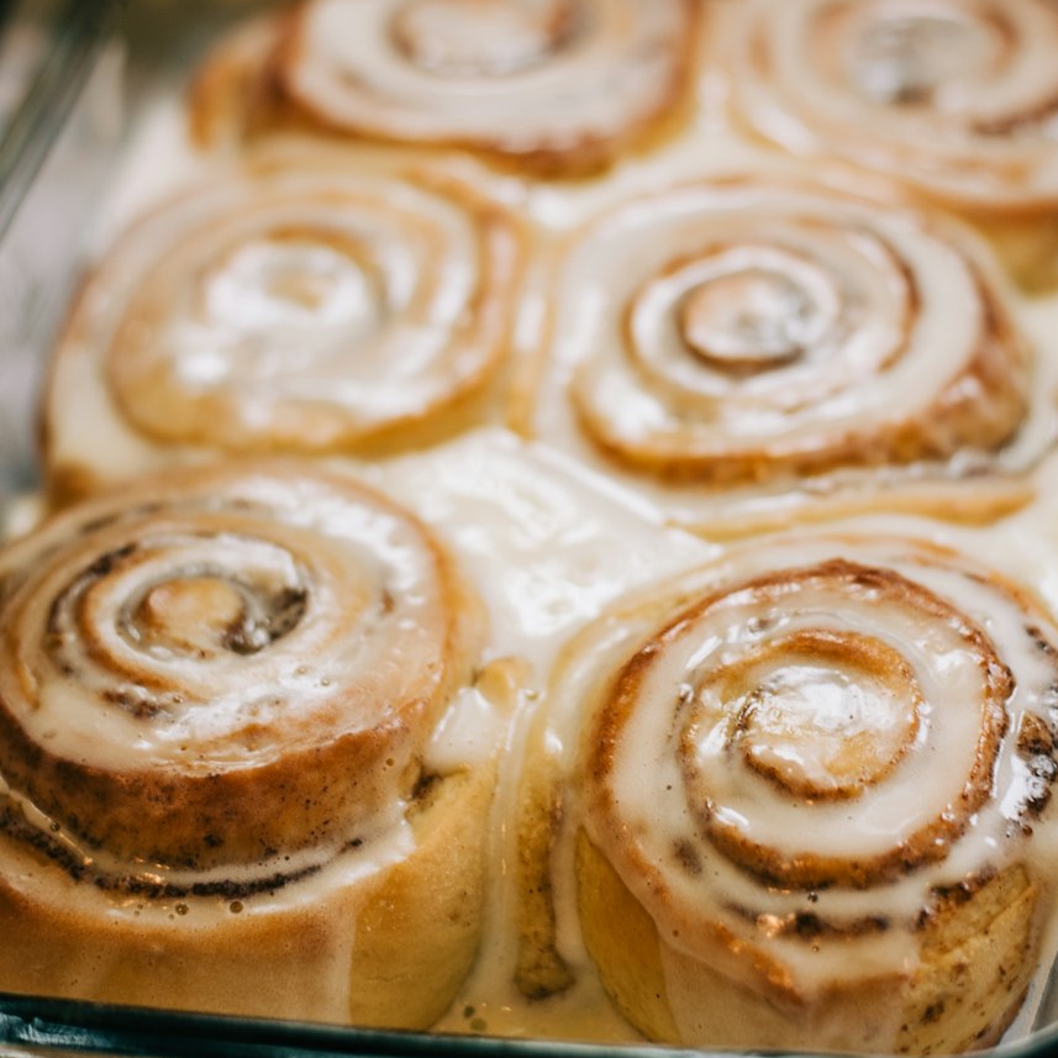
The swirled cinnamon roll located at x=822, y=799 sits 48.3 cm from the camera.
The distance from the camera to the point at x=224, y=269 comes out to 58.9 cm.
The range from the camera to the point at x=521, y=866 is 50.6 cm.
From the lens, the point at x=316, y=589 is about 52.0 cm away.
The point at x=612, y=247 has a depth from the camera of 59.0 cm.
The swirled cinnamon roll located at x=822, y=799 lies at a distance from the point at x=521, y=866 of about 5.7 cm.
